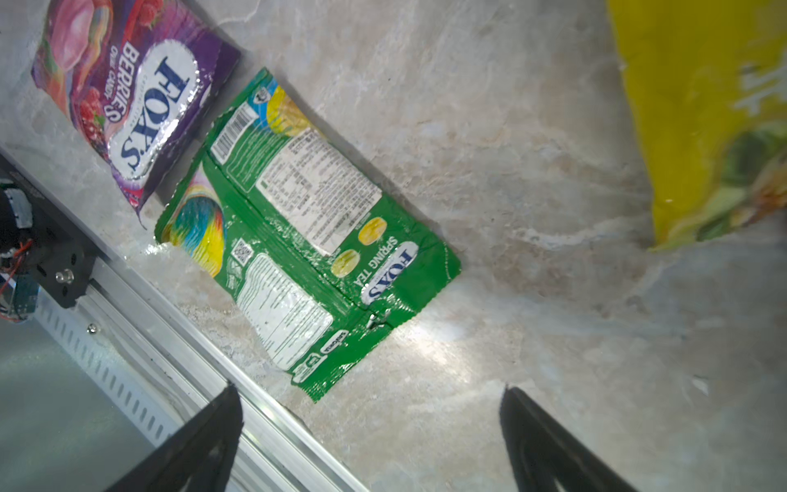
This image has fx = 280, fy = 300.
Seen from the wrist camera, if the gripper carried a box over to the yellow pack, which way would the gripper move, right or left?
right
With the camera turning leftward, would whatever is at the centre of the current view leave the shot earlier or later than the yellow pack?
later
